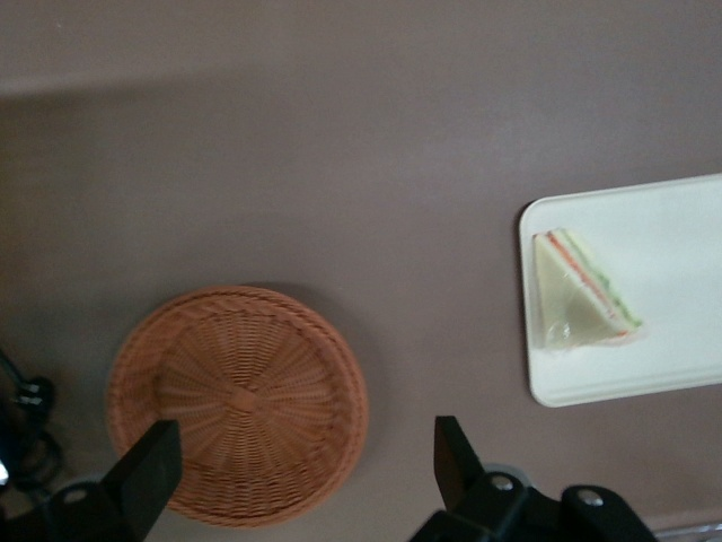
1. How far off is the spot at (499, 250) from whoever took this picture (centimetres)? Reply in plain English.
Around 53.2 centimeters.
2. Estimate depth: the tray located at (654, 360). (Unit: centimetres) Reply in plain English.
The camera is 56.0 centimeters from the tray located at (654, 360).
3. Along the viewing direction, how far away is the spot at (80, 37) (centimetres)? Reply in plain English.
Around 47.7 centimeters.
4. What's the range from the camera to the spot at (542, 453) (centimetres)? Reply in plain English.
Maybe 57.7 centimeters.
5. I need the actual distance from the tray located at (654, 360) to the spot at (542, 453), not the on-screen one. (Unit: centimetres) Reply in plain English.
Best guess: 18.8 centimeters.
6. From the camera's point of view, is the spot at (272, 96) more than 70 centimeters away?
no
7. Depth reading at the spot at (341, 199) (centimetres)? Reply in plain English.
51.5 centimeters or so.
